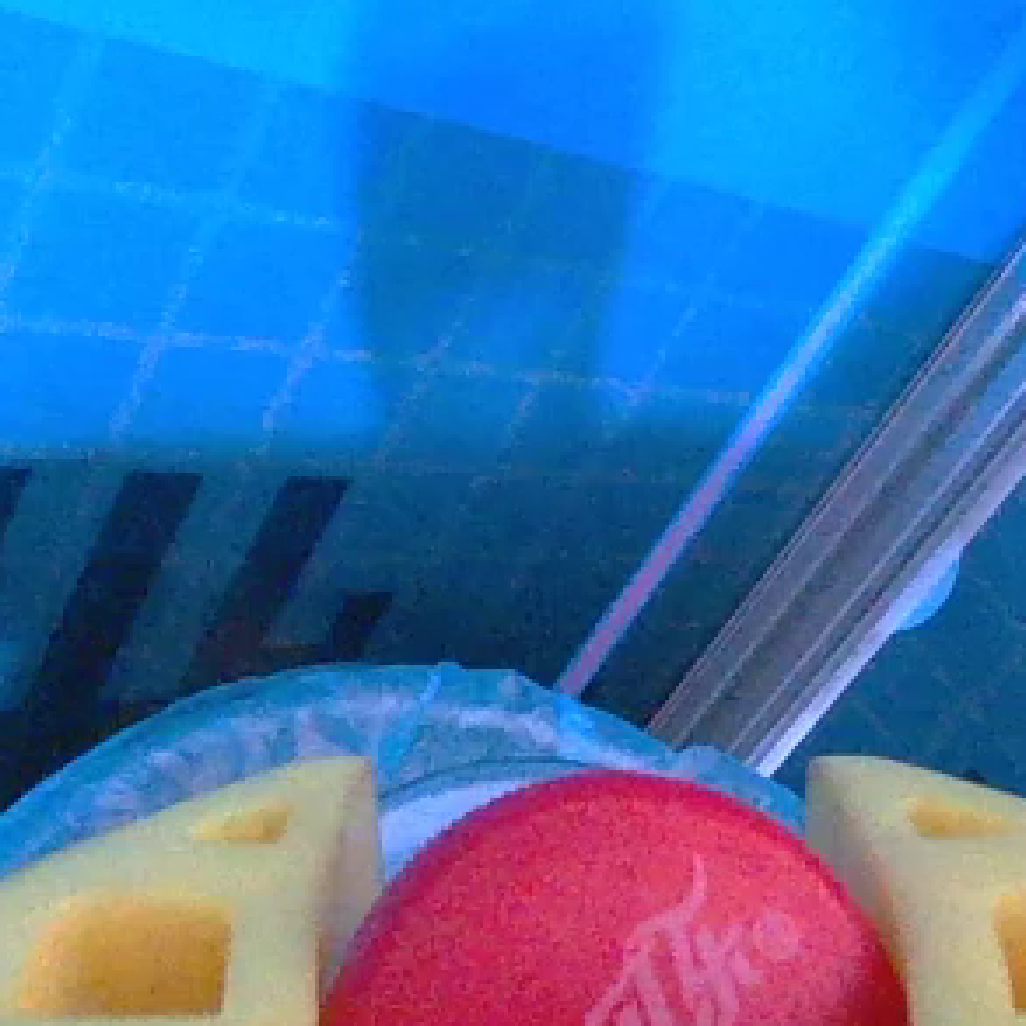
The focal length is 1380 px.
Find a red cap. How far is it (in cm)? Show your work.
Location: (618, 957)
Edges: (348, 961), (891, 961)
Size in the image = 891 - 348 = 543 px
Real size ≈ 2.6 cm
Depth = focal length · real size / size in the image = 1380 · 2.6 / 543 = 6.6 cm
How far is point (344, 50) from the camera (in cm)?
27.9
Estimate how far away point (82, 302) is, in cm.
28.6
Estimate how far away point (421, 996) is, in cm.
6.1
